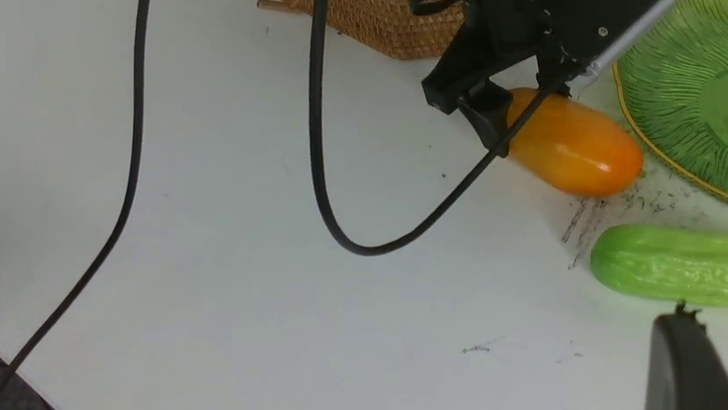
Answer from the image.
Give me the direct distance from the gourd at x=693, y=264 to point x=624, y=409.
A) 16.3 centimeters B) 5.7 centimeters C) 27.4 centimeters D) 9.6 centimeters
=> D
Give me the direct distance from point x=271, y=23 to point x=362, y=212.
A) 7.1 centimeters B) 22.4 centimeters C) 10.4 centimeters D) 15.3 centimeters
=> B
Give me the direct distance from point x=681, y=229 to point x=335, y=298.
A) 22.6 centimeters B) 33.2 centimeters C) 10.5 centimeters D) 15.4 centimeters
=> A
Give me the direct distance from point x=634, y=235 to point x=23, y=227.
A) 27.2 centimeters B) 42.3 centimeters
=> B
